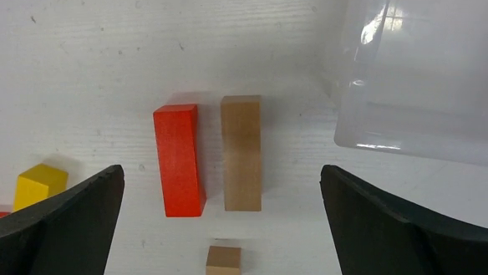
How far am I from the red block at pixel (180, 160), measured at the fingertips in inches? Round it. Say it as you would aloud.
three inches

my fingertips and the brown cube at pixel (225, 270): how far apart in inches? Round it. Say it as you would aloud.
five inches

Left or right of the claw is the plain brown bar at pixel (241, 153)?
right

